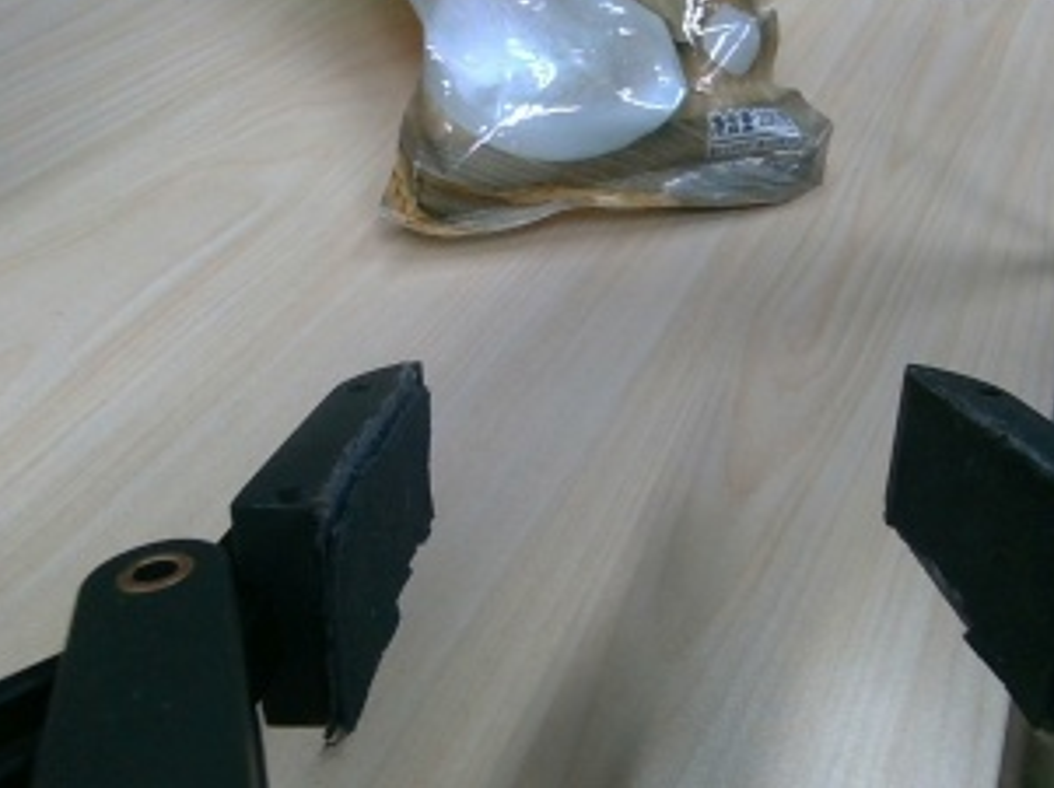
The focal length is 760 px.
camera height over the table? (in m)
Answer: 0.158 metres
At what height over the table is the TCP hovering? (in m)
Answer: 0.065 metres
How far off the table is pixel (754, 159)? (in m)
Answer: 0.017 metres
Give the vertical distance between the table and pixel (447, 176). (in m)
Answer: 0.017 metres
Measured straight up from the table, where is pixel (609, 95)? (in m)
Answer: 0.032 metres
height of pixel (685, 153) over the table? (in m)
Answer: 0.019 metres
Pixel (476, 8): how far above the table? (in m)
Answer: 0.044 metres
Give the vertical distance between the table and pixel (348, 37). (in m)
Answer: 0.000 metres
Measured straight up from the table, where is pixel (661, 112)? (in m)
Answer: 0.029 metres
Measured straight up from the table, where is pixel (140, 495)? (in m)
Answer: 0.000 metres
